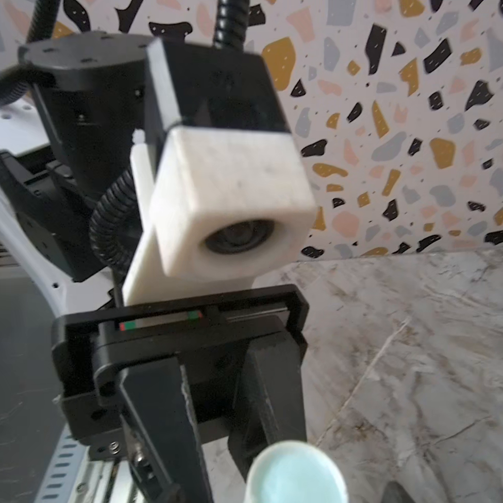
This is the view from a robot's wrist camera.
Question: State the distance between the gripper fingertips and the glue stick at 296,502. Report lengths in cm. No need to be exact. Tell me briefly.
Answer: Looks like 2 centimeters.

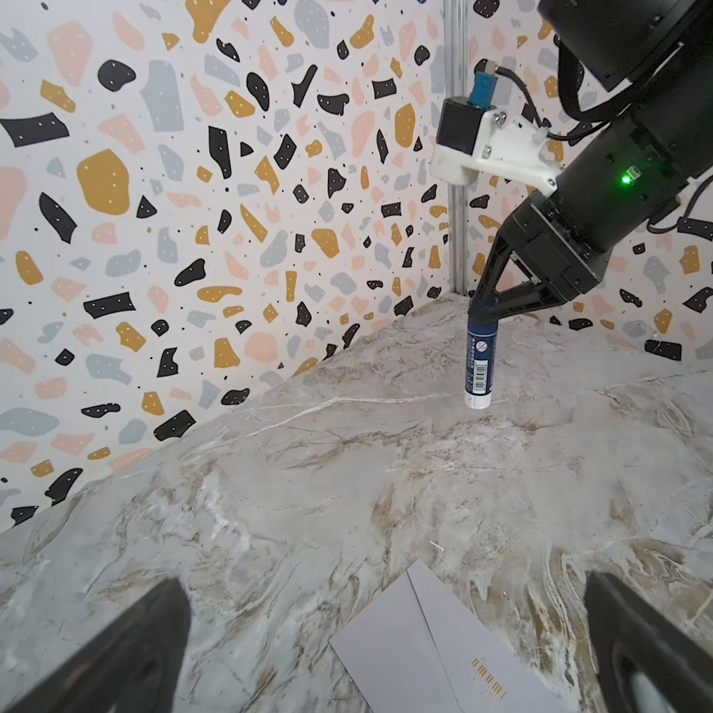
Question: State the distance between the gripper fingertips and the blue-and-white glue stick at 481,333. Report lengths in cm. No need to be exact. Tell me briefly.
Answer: Looks like 27 centimeters.

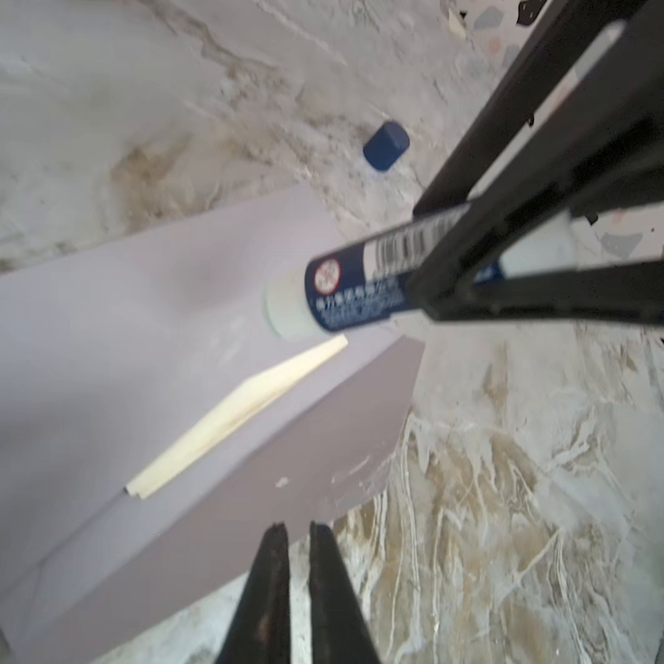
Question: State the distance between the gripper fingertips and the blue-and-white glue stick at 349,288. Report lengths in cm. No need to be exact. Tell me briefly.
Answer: Looks like 7 centimeters.

